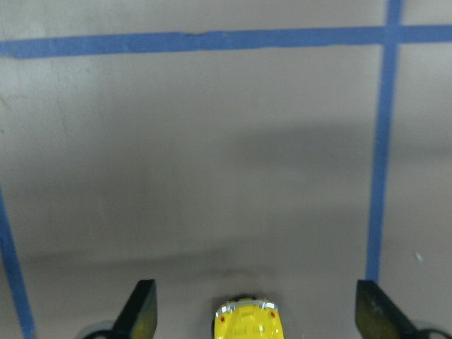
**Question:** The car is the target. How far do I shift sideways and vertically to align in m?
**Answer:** left by 0.001 m, then down by 0.041 m

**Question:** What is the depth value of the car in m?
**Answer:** 0.202 m

